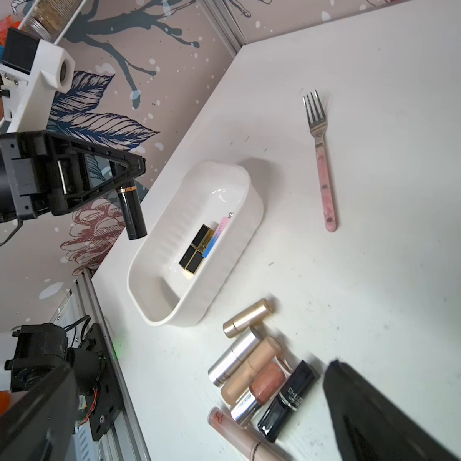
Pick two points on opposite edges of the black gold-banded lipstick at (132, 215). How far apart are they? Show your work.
Physical span ≈ 4.9 cm
Edges: (125, 187), (138, 238)
Span in pixels = sqrt((138 - 125)^2 + (238 - 187)^2) = 53 px
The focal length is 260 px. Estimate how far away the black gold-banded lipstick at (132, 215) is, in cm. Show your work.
Depth = focal length * physical span / span in pixels = 260 * 4.9 / 53 = 24.0 cm
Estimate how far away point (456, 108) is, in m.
0.276
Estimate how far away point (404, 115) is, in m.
0.310
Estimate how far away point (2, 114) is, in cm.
45.2
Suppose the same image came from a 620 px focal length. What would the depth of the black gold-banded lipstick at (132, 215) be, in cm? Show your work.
Depth = focal length * physical span / span in pixels = 620 * 4.9 / 53 = 57.3 cm
